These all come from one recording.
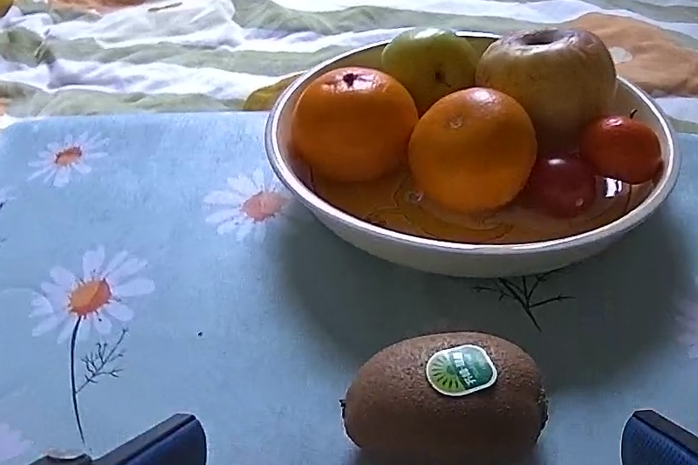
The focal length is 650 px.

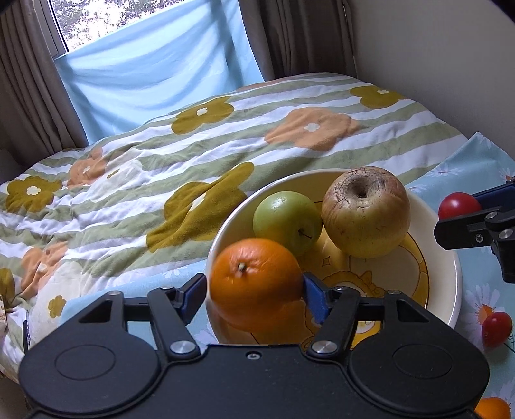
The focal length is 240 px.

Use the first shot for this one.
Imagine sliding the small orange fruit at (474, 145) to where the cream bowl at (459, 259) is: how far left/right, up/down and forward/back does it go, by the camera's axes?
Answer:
Left by 0.8 centimeters; down by 4.9 centimeters; back by 2.1 centimeters
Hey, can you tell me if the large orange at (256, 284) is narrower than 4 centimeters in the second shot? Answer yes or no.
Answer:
No
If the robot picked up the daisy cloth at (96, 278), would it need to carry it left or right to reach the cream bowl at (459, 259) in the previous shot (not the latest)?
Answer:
Right
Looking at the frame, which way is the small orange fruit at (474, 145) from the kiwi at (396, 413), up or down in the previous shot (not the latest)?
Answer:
Up
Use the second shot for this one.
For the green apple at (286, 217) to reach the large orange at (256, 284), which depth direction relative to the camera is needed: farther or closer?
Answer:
Closer
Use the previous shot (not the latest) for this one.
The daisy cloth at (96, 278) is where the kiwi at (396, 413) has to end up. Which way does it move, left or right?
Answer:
Left
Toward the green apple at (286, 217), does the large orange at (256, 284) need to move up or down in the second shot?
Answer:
Up
